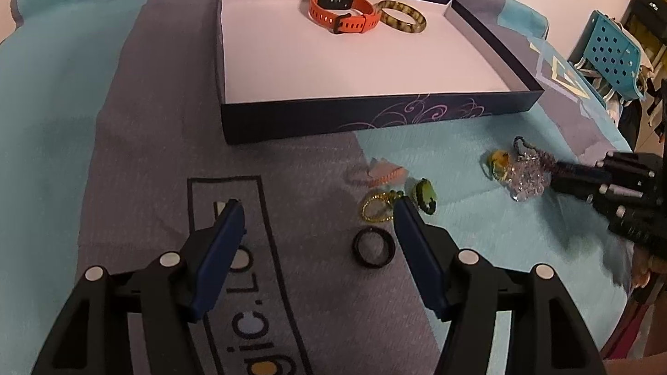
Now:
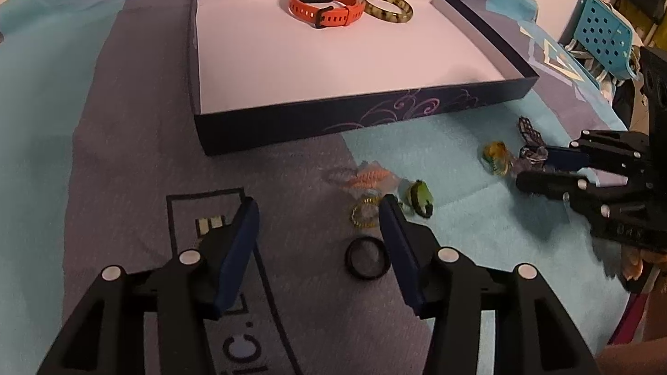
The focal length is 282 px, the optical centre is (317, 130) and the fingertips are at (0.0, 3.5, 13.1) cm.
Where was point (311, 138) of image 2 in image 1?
[326, 134]
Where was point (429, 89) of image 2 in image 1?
[438, 95]
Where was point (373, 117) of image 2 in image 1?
[384, 118]
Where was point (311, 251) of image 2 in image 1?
[321, 238]
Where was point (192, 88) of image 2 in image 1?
[218, 80]
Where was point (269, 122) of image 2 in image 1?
[288, 116]
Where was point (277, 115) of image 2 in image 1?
[297, 110]
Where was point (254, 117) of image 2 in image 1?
[275, 110]
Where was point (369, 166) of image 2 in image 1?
[378, 164]
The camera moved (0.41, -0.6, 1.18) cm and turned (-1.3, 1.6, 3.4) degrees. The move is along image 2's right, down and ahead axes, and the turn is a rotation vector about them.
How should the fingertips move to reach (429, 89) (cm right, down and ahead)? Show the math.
Same point in image 1: (438, 95)
Lens distortion: small
Corrected for the turn = (438, 95) rotated by (1.3, -1.6, -3.4) degrees = (427, 82)
Disparity in y = 82 - 89 = -7 px, too small to triangulate
Estimated depth ≈ 16.0 cm
Right of the camera ≈ 6.7 cm
Down from the camera ≈ -2.5 cm
From the fingertips = (right, down, depth) - fingertips = (6.7, -2.5, 16.0) - (0.0, 3.5, 13.1) = (6.7, -6.0, 2.9) cm
Between the fingers? no
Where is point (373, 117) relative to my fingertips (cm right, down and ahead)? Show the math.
Same point in image 1: (384, 118)
Lens distortion: small
Corrected for the turn = (384, 118) rotated by (1.3, -1.6, -3.4) degrees = (375, 108)
Disparity in y = 108 - 117 = -9 px, too small to triangulate
Estimated depth ≈ 16.5 cm
Right of the camera = (x - centre x) * depth / focal length = (373 - 317) * 16.5 / 282 = 3.3 cm
Down from the camera = (y - centre y) * depth / focal length = (117 - 130) * 16.5 / 282 = -0.8 cm
From the fingertips = (right, down, depth) - fingertips = (3.3, -0.8, 16.5) - (0.0, 3.5, 13.1) = (3.3, -4.3, 3.4) cm
Between the fingers? no
